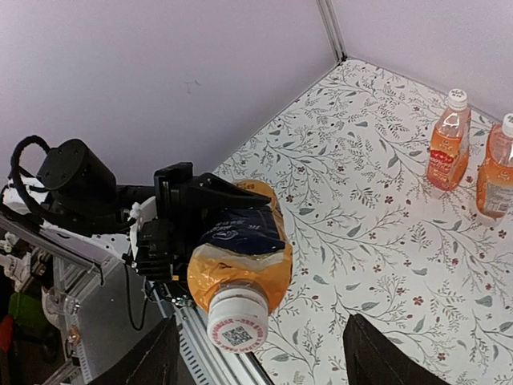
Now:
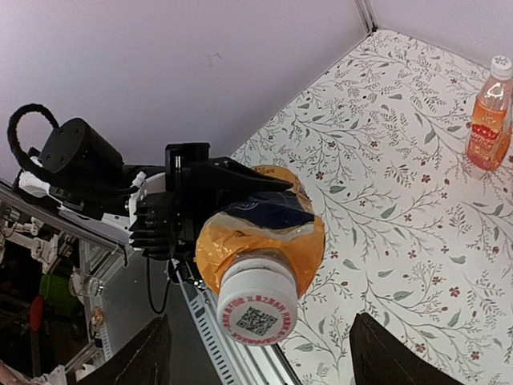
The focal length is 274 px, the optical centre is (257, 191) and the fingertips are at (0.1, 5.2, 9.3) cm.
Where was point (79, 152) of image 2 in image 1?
[79, 171]
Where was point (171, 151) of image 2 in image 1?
[159, 178]
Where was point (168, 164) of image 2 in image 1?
[158, 190]
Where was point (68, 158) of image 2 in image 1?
[69, 175]
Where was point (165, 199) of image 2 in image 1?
[162, 229]
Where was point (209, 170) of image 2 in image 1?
[195, 192]
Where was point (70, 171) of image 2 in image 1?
[70, 187]
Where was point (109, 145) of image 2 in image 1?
[104, 166]
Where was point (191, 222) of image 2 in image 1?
[182, 245]
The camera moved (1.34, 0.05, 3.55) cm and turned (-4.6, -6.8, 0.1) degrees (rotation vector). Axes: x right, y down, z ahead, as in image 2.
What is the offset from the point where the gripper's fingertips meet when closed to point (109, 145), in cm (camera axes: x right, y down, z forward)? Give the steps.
In image 1: (104, 166)
Lens distortion: noticeable, but triangulation still works here
Corrected for the turn = (104, 166) rotated by (4.6, 6.8, -0.1) degrees = (143, 146)
Parallax in x = 143 - 109 = 34 px
Pixels from centre = 143 - 257 = -114 px
Depth = (focal length × move right - pixels from centre × move ahead) / parallax = (274 × 1.34 - (-114) × 3.55) / 34 = (367.16 - (-404.7)) / 34 = 771.86 / 34 = 22.7 cm
Right of the camera ≈ -13.8 cm
Down from the camera ≈ -4.2 cm
From the fingertips = (right, down, depth) - fingertips = (-13.8, -4.2, 22.7) - (0.1, 5.2, 9.3) = (-13.9, -9.4, 13.4) cm
Between the fingers? no
